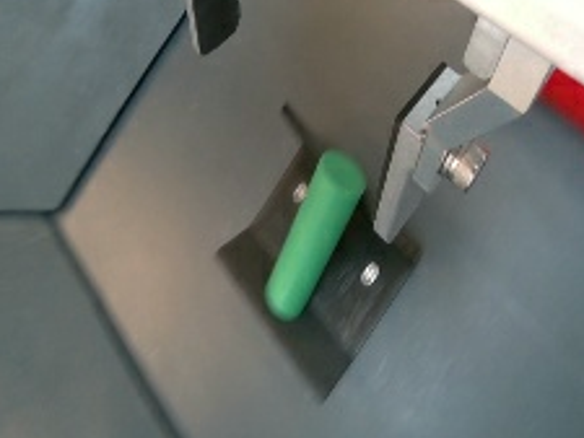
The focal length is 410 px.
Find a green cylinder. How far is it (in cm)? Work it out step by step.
Position in the image: (336, 185)
Edge pixels: (292, 226), (334, 247)
Apparent size = sqrt((334 - 292)^2 + (247 - 226)^2) = 47 px
Actual size: about 3.0 cm
Depth = focal length * actual size / apparent size = 410 * 3.0 / 47 = 26.2 cm
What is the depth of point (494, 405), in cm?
28.6
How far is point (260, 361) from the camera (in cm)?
34.2
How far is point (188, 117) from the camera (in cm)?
39.7
